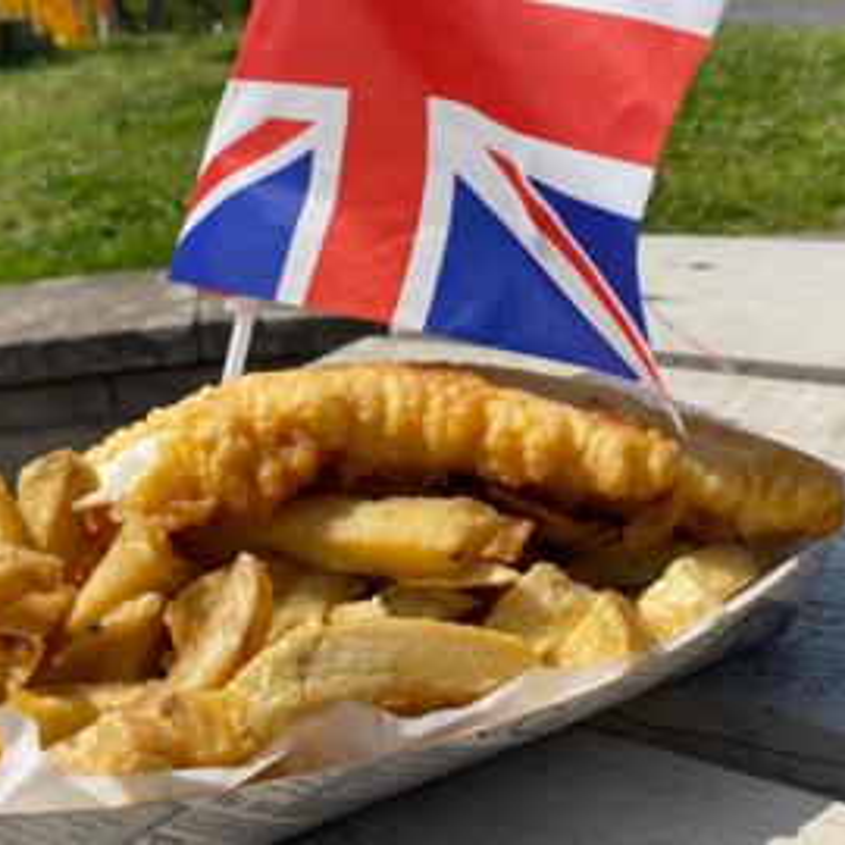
Q: Checking: how far is the battered fish fillet at pixel (458, 439) from the thick cut chip at pixel (383, 536)?
1. 1.8 cm
2. 3.7 cm
3. 7.4 cm
4. 0.9 cm
A: 2.
Q: How far into the scene is the fish and chips at pixel (320, 571), counting from the camera?
1. 54.2 cm
2. 82.4 cm
A: 1.
Q: How far are the spot at pixel (148, 568) and the fish and chips at pixel (320, 571) from each other?
1. 6.8 cm
2. 4.6 cm
3. 10.1 cm
A: 2.
Q: please estimate depth for the thick cut chip at pixel (383, 536)
1. 52.3 cm
2. 115.9 cm
3. 77.9 cm
A: 1.
